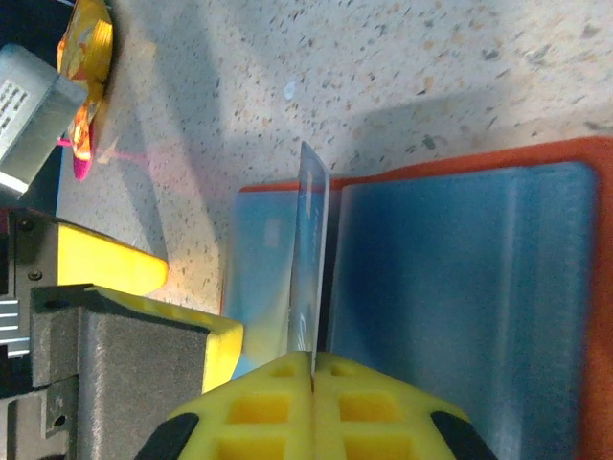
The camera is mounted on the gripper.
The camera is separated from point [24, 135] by 4.5 inches.
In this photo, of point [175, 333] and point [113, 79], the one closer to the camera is point [175, 333].
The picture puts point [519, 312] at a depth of 3.1 inches.
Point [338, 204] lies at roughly 4.9 inches from the camera.
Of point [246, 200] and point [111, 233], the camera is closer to point [246, 200].
